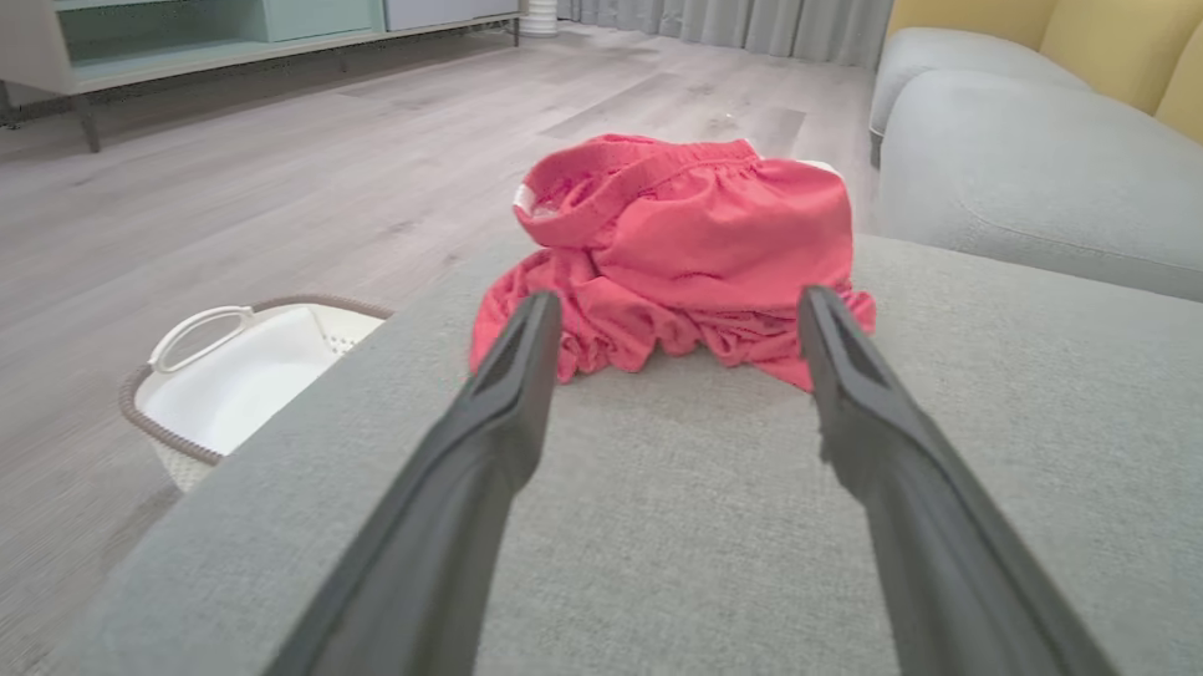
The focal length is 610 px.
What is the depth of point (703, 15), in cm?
386.9
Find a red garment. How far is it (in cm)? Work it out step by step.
Position in the image: (691, 232)
Edge pixels: (671, 354), (679, 145)
Span in the image = sqrt((679 - 671)^2 + (354 - 145)^2) = 209 px
Physical span ≈ 11.1 cm
Depth = focal length * physical span / span in the image = 610 * 11.1 / 209 = 32.4 cm
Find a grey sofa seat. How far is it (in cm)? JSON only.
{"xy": [1039, 176], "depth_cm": 77.3}
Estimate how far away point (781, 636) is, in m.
0.210
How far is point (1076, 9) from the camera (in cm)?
221.3
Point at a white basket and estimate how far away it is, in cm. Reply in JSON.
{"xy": [198, 397], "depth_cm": 61.7}
